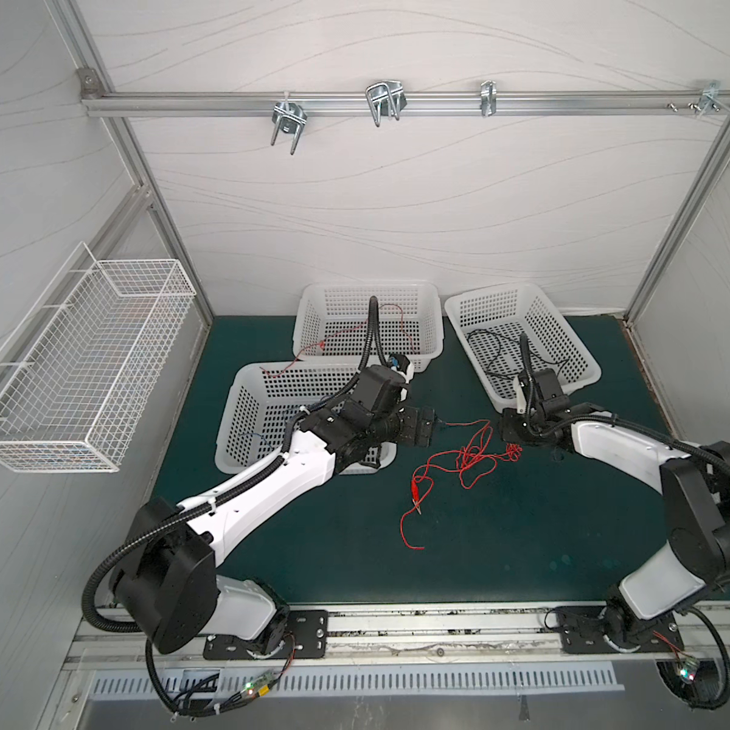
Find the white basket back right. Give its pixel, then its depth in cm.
(488, 323), 121.3 cm
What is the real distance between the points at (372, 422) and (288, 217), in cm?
63.7
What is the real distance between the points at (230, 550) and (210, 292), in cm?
90.3
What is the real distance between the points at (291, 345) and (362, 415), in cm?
47.9
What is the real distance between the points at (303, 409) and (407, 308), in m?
0.651
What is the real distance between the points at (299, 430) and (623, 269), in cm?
98.2
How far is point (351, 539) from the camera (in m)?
0.862
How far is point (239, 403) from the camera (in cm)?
96.0
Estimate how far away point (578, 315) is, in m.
1.228
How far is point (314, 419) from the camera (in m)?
0.597
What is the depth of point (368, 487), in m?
0.915
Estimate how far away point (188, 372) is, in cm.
117.5
